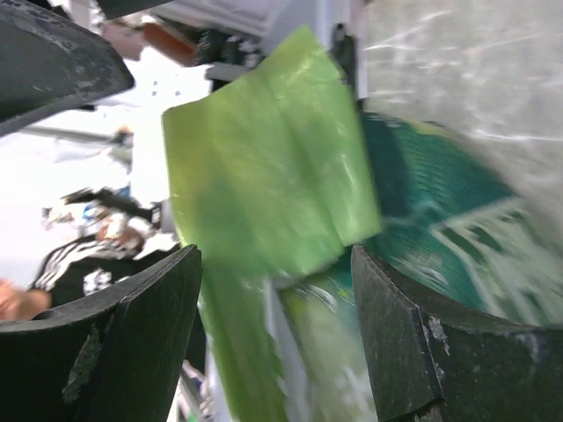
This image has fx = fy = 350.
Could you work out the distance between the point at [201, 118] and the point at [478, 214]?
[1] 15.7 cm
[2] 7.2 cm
[1]

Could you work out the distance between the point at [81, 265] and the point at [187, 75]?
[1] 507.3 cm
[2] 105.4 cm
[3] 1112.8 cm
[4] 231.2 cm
[2]

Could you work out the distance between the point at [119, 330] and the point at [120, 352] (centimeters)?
0.5 cm

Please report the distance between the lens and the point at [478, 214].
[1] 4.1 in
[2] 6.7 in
[2]

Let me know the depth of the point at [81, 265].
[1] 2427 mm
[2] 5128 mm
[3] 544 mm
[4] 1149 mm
[4]

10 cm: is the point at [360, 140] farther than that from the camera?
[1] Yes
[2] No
[1]

